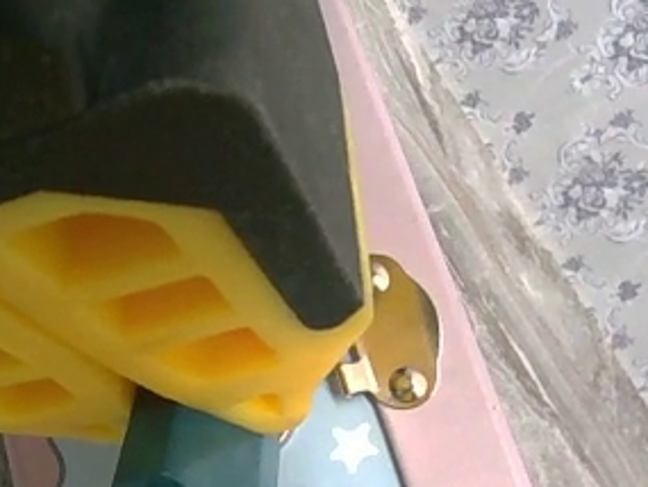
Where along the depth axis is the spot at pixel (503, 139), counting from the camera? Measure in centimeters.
around 56.6 cm
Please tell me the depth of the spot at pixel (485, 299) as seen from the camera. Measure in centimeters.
around 44.3 cm
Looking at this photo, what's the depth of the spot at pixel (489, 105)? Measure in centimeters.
around 56.6 cm
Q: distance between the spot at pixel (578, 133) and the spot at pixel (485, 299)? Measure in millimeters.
around 154 mm
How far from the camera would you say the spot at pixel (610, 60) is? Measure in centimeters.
around 53.3 cm
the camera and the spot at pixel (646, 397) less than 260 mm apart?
nope
